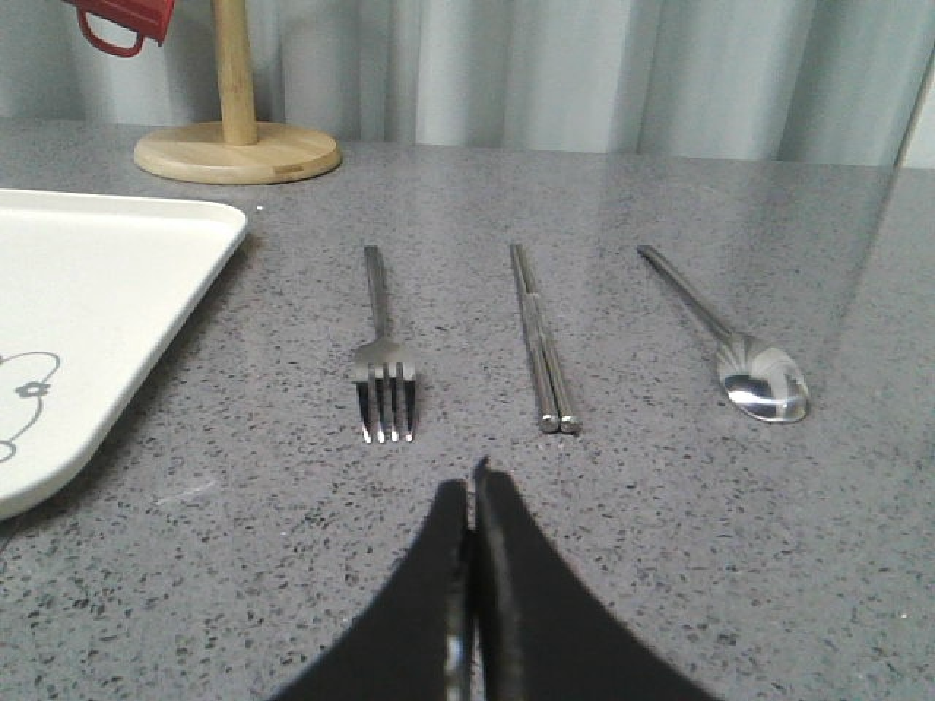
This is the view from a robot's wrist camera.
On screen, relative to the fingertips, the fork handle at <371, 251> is higher.
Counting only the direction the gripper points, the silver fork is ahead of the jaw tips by 16.6 centimetres.
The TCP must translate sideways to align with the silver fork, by 3.5 centimetres left.
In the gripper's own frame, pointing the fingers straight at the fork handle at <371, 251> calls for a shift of 5.7 centimetres left and 2.8 centimetres down.
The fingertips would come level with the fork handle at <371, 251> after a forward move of 29.7 centimetres.
